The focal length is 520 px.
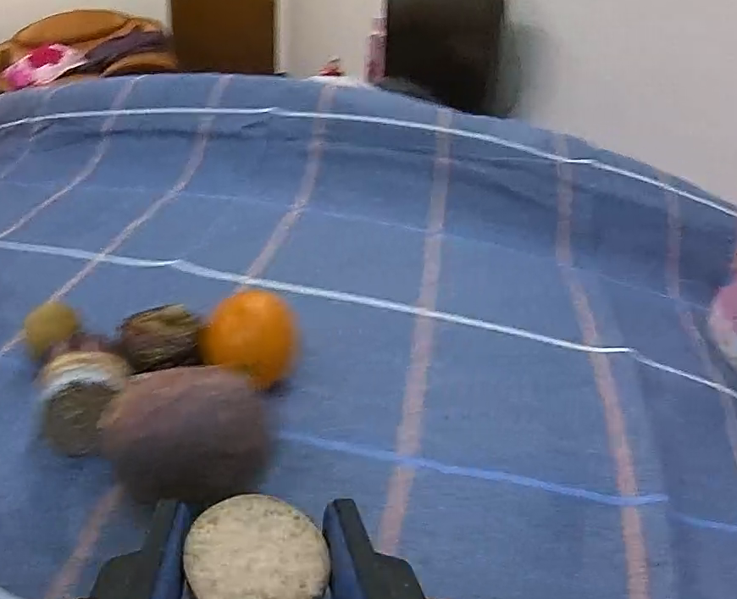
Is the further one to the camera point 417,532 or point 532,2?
point 532,2

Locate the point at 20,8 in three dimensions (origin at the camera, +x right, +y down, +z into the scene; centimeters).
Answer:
(-250.1, -246.5, 296.4)

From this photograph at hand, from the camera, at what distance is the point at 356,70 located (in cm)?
282.1

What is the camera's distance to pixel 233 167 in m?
0.361

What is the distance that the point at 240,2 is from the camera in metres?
3.757

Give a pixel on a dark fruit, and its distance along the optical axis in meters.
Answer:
[162,335], 0.184 meters

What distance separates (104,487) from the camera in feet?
0.480

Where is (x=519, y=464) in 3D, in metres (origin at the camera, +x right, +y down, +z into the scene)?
(0.058, 0.058, 0.180)

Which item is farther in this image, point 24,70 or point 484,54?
point 24,70

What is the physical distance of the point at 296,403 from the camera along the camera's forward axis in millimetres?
192

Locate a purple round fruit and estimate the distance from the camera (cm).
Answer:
(187,437), 12.5 cm

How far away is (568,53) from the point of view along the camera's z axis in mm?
1296

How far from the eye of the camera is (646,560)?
14.7 centimetres

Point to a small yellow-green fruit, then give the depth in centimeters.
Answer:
(52, 324), 18.2 centimeters

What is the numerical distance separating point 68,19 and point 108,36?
14.33 inches

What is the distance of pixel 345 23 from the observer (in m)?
2.840

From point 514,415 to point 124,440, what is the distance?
14.7 cm

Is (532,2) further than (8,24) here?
No

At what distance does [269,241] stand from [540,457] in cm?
18.8

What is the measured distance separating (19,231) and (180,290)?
14.4 centimetres
